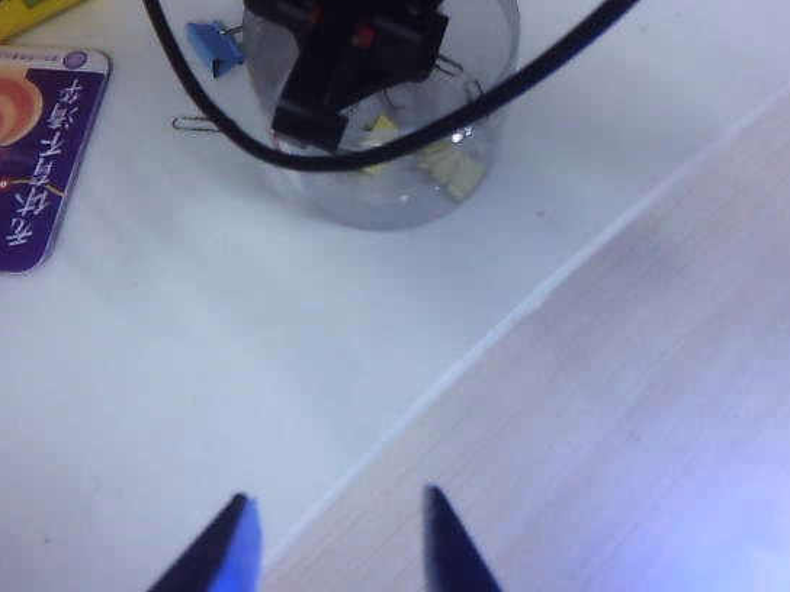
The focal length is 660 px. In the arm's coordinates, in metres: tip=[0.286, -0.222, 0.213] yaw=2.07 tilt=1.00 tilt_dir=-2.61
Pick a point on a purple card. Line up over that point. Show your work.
Purple card: pixel (16, 157)
Going straight down, the gripper lands at: (397, 570)
Gap right in the picture: about -0.162 m
Gap up in the picture: about 0.151 m
Picture right, in the arm's axes = (cos(yaw), sin(yaw)) = (cos(2.07), sin(2.07)) = (-0.479, 0.878)
Picture up, in the arm's axes = (-sin(yaw), cos(yaw)) = (-0.878, -0.479)
Move = gap right * picture right + gap up * picture up = -0.162 * (-0.479, 0.878) + 0.151 * (-0.878, -0.479) = (-0.055, -0.215) m
New position = tip + move = (0.286, -0.222) + (-0.055, -0.215) = (0.231, -0.437) m
Length of the move = sqrt((-0.055)^2 + (-0.215)^2) = 0.222 m
Lined up before the move (within 0.02 m)? 0.222 >= 0.02, so no
